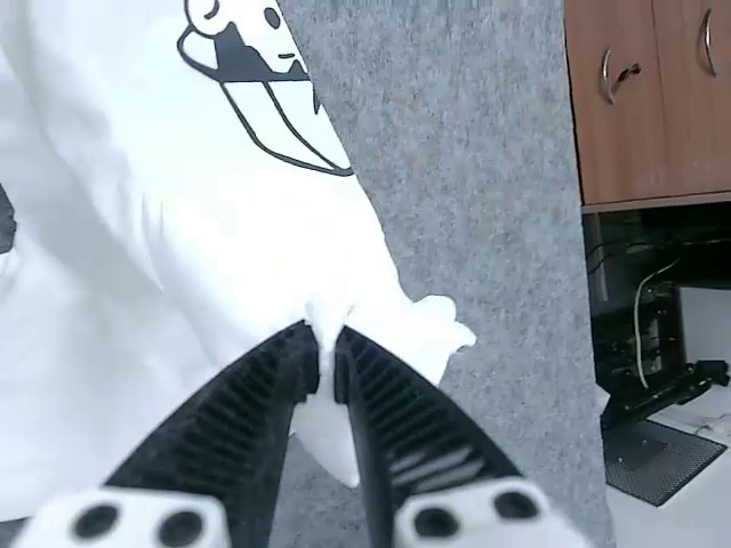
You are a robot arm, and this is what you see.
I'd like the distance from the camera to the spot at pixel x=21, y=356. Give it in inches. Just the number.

8.7

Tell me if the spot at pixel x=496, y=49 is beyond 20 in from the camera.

No

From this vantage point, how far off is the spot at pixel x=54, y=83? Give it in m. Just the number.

0.207

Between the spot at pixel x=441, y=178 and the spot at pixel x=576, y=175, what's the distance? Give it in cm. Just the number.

12.2

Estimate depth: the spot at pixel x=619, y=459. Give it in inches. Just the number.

44.7

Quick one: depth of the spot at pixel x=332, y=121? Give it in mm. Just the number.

287

